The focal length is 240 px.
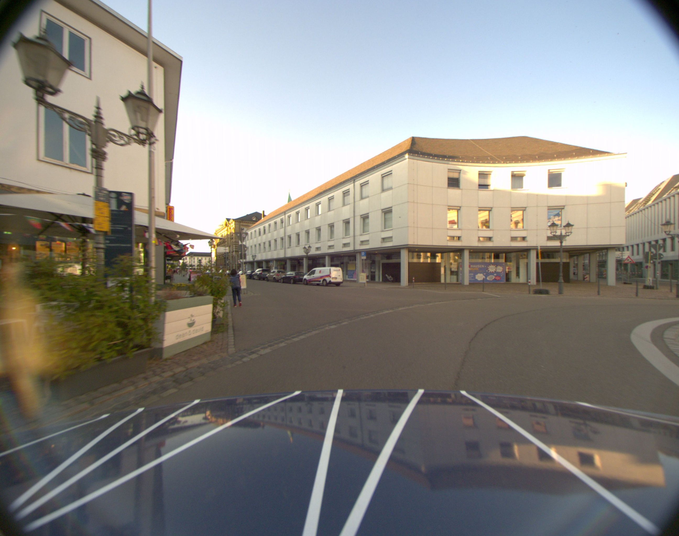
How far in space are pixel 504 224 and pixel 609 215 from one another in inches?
334

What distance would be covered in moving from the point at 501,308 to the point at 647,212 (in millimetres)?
59806

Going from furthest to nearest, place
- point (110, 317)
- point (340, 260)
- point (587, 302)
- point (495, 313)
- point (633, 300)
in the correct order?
point (340, 260) > point (633, 300) > point (587, 302) > point (495, 313) > point (110, 317)

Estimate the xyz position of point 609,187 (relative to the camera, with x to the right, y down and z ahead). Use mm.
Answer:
(23768, -7310, 21063)

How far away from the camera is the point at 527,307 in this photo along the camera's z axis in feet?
32.9

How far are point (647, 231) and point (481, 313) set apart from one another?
6101cm

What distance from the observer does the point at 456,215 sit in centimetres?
2261

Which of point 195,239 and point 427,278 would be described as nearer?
point 195,239

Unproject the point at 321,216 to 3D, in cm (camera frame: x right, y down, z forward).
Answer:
(-261, -738, 3242)

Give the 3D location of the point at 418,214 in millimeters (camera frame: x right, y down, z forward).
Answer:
(6883, -4957, 21110)

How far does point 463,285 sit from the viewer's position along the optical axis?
22.8 meters

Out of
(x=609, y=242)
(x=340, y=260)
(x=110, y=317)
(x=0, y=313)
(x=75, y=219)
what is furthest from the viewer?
(x=340, y=260)

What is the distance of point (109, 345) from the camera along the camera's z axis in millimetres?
2916

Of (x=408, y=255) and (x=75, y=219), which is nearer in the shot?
(x=75, y=219)

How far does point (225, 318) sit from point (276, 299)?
19.2 feet

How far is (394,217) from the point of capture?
22.0 meters

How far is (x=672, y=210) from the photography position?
35689 mm

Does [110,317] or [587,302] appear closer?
[110,317]

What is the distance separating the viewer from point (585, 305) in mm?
10615

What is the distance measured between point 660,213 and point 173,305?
66505mm

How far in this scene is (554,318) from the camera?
7.67m

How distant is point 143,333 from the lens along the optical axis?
3365mm

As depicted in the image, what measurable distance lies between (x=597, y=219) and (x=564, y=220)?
7.73 ft
